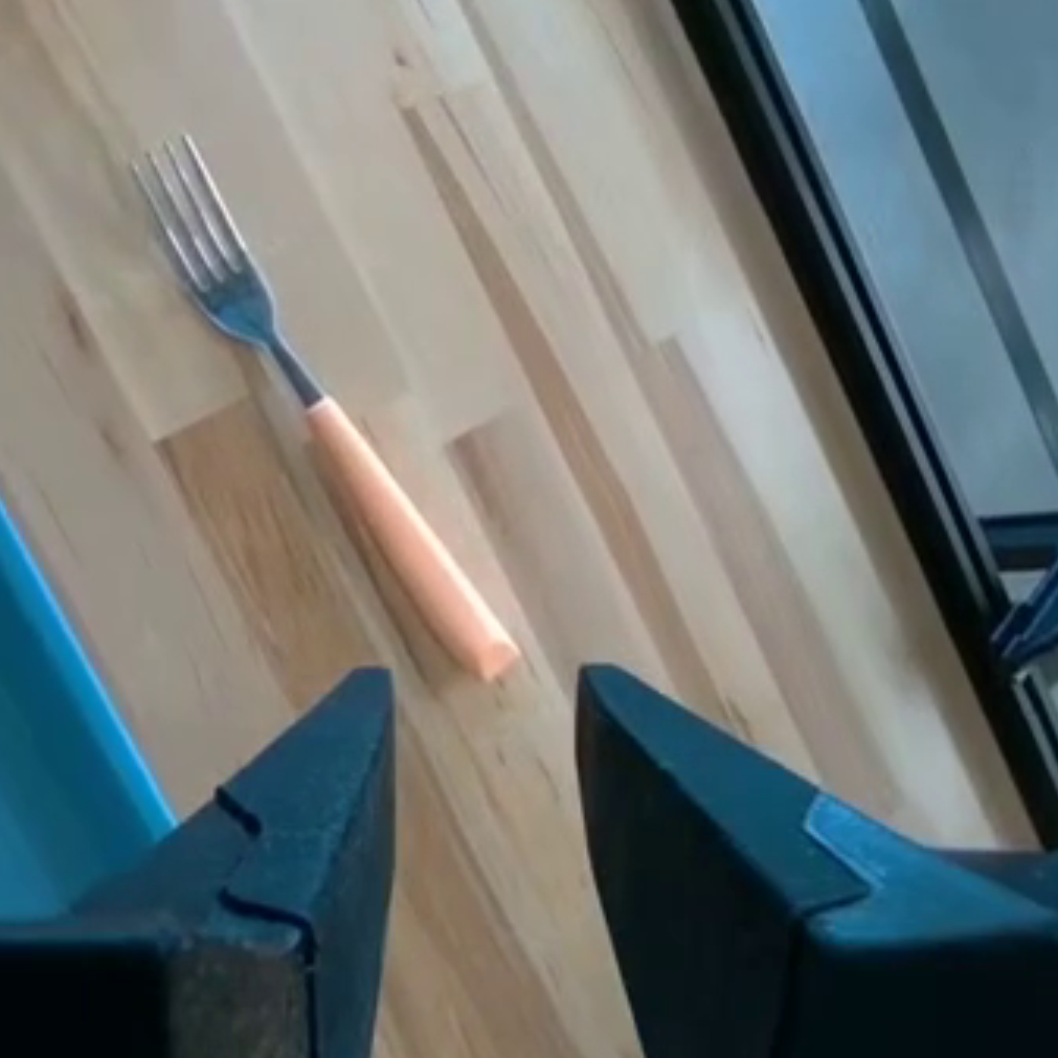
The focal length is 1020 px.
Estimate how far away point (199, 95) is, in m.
0.338
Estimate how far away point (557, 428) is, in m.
0.383
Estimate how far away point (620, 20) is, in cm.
40.8
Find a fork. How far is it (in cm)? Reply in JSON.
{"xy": [189, 215], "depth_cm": 33.3}
